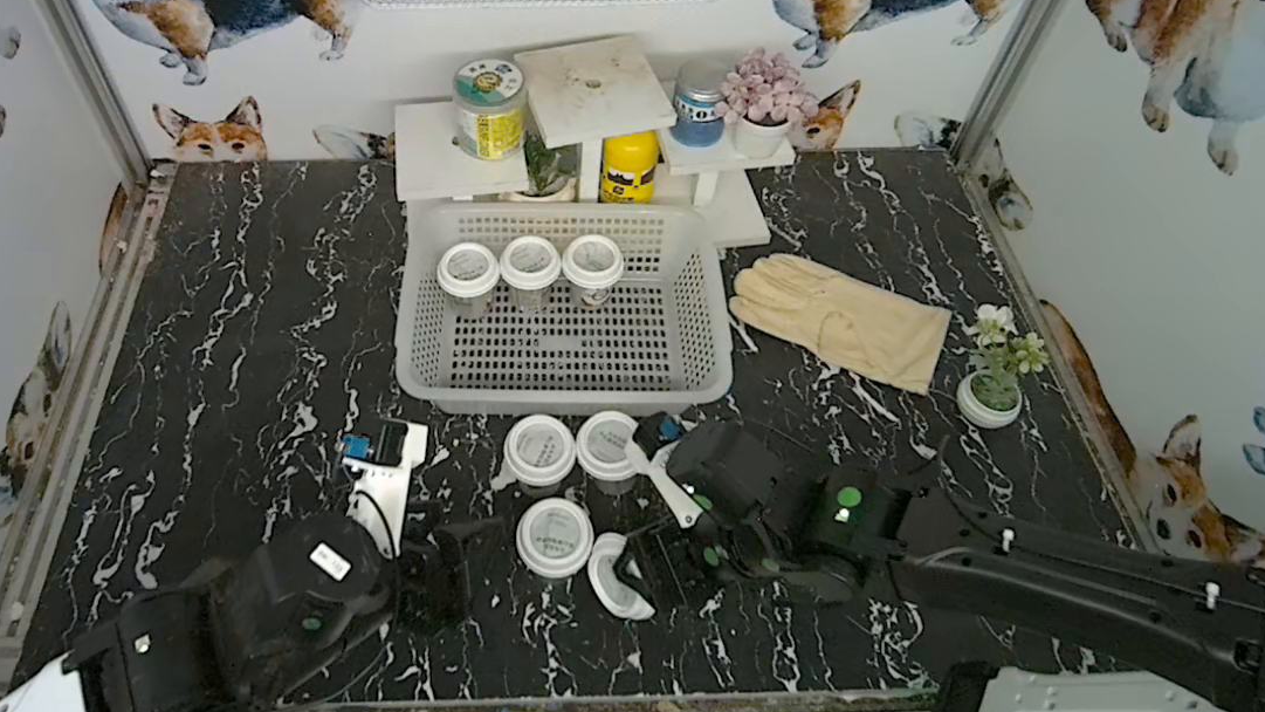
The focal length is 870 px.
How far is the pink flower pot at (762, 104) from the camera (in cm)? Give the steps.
True span: about 10.0 cm
Endpoints: (728, 137), (795, 70)
Span in the image = sqrt((795 - 728)^2 + (137 - 70)^2) = 95 px
Depth = focal length * true span / span in the image = 870 * 10.0 / 95 = 91.6 cm
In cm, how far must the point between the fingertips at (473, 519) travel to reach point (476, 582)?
7.0
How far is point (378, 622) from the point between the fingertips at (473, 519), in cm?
13.0
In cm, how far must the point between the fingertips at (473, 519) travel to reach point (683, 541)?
17.3
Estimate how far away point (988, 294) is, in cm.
109.9
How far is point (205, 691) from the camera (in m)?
0.49
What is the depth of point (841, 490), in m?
0.60
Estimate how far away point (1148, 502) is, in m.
0.95
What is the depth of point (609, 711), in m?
0.81
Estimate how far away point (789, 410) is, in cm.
99.0
